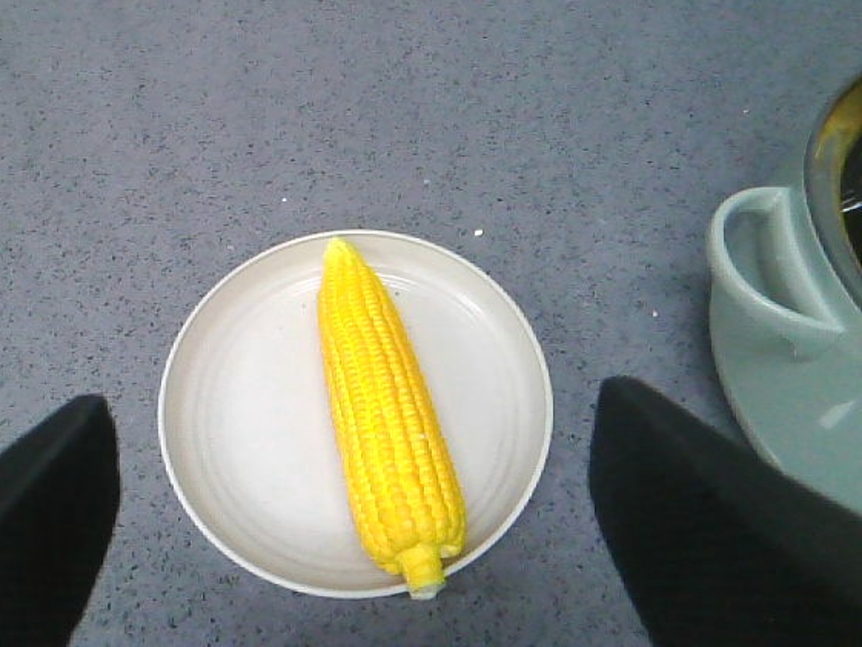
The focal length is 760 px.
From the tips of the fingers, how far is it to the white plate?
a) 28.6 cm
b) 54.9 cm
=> a
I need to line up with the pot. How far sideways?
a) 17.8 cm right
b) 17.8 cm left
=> a
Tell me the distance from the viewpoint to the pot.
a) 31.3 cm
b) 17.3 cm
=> a
